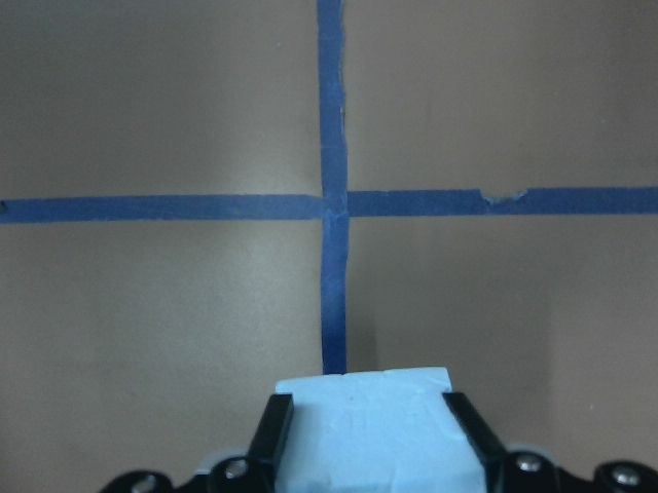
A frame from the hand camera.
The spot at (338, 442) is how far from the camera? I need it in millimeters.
Its depth is about 139mm.

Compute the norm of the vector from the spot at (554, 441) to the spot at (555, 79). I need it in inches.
Close to 6in.

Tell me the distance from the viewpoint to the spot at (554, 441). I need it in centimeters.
20cm.

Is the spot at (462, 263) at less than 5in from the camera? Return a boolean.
False

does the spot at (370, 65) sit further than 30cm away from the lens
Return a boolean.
False

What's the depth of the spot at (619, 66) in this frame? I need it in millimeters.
I'd estimate 163mm.

